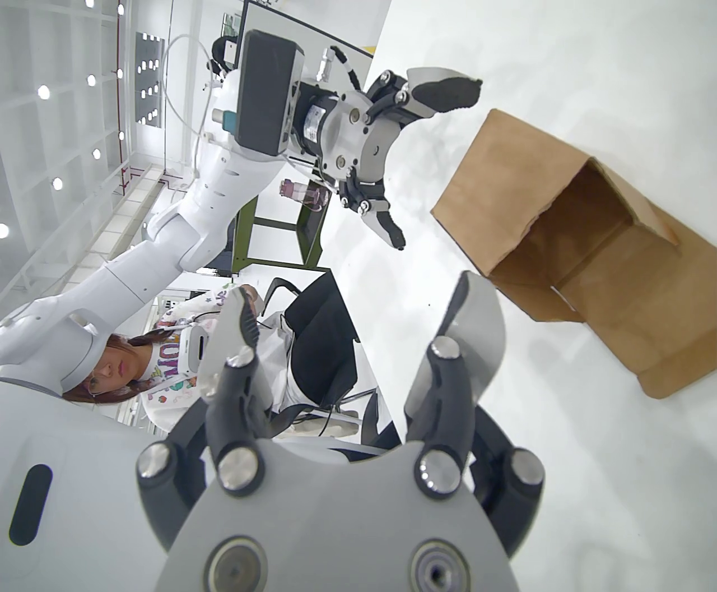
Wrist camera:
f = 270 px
1. From the camera, how far is pixel column 433, row 79?
around 6.6 in
2. Find the depth of pixel column 212, row 134.
around 12.4 in
3. How far apart are pixel column 212, row 134 and pixel column 501, row 23 in real space, point to point?
around 13.3 in
4. Let me check the distance from pixel column 514, row 153 to pixel column 524, row 383.
around 7.3 in
5. How far does pixel column 165, row 428 lie from the point of view of this shot?
around 28.2 in
6. In three-dimensional space, how far apart are pixel column 609, row 392 and pixel column 165, row 428?
around 37.5 in
7. For this image, determine the depth of pixel column 514, row 153.
around 6.1 in
8. Please report the distance between the lens and pixel column 609, row 392.
around 6.4 in
